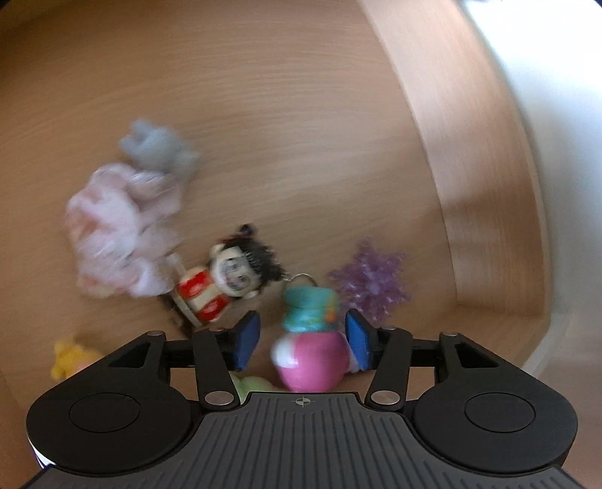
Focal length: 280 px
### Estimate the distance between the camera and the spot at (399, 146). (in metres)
0.192 m

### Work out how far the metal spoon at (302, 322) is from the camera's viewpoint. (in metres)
Not in frame

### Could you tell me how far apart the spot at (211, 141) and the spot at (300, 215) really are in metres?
0.069 m

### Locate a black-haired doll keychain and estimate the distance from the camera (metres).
(226, 278), 0.131 m

